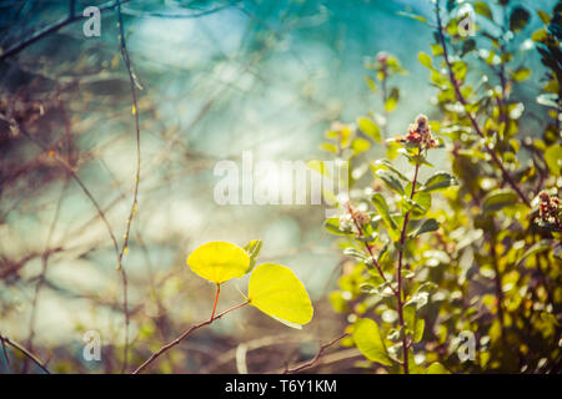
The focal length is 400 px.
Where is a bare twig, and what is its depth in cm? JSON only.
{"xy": [185, 336], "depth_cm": 24.5}
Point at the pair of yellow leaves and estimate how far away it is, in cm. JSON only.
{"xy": [261, 284], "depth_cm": 24.5}
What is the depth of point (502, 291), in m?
0.368
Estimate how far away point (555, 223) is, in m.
0.272
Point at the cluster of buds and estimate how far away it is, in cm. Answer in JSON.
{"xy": [420, 134], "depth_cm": 26.7}
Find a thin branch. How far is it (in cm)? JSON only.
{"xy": [399, 269], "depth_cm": 28.1}
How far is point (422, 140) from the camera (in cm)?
26.8
